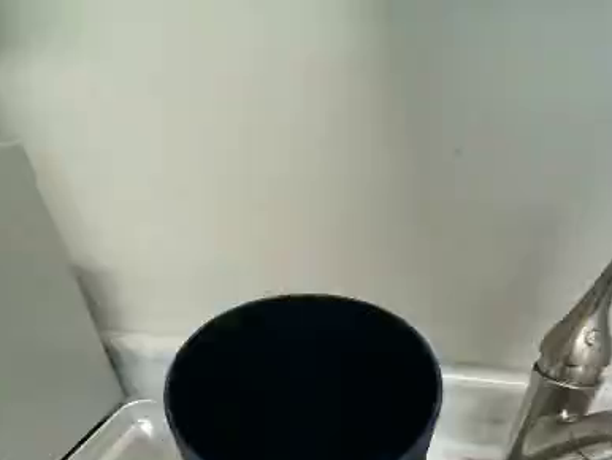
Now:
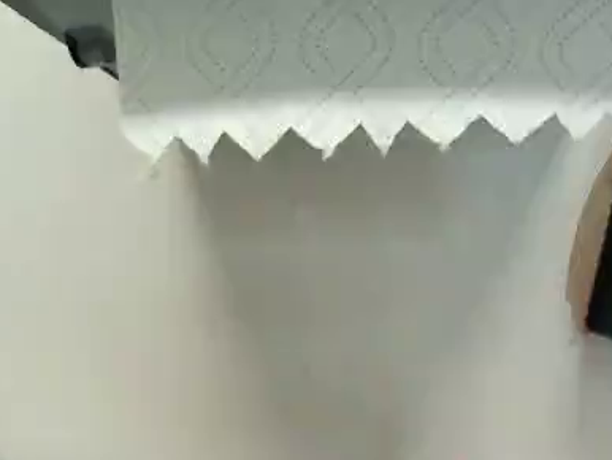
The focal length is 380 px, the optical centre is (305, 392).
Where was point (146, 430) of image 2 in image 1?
[267, 235]
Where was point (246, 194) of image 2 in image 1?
out of view
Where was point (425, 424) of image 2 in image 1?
[591, 229]
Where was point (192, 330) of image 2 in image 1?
[335, 100]
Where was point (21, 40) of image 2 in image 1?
out of view
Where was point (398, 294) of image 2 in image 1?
[603, 41]
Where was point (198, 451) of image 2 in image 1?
[320, 261]
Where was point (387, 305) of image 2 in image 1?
[585, 57]
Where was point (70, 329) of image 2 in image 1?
[197, 103]
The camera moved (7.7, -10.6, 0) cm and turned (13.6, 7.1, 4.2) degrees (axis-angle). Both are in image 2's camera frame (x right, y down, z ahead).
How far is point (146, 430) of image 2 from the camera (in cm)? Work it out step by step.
Same point in image 1: (267, 235)
Lens distortion: small
Without the rotation = (267, 235) rotated by (-13.6, -7.1, -4.2) degrees = (215, 335)
Disparity in y = 335 - 430 = -95 px
Pixels from centre = 335 - 392 = -57 px
Depth = (focal length * move down - pixels from centre * move ahead) / disparity = (380 * (-10.6) - (-57) * 0) / (-95) = (-4028 - 0) / (-95) = -4028 / (-95) = 42.4 cm
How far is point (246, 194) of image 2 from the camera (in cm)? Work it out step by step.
Same point in image 1: out of view, so can't triangulate
Depth ≈ 31.8 cm
